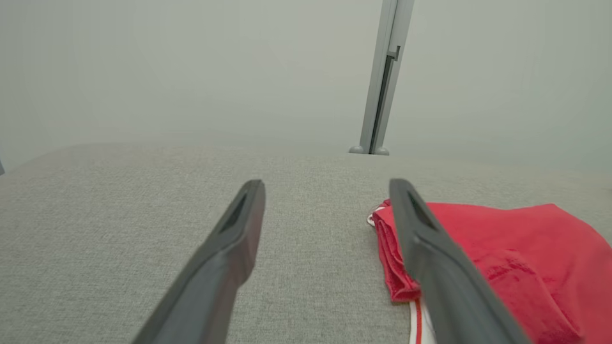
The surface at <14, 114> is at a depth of 0.796 meters.
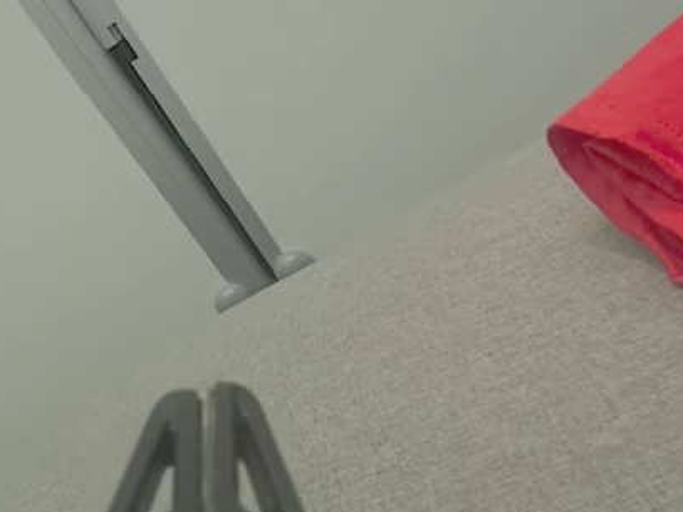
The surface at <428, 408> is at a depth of 0.287 meters.
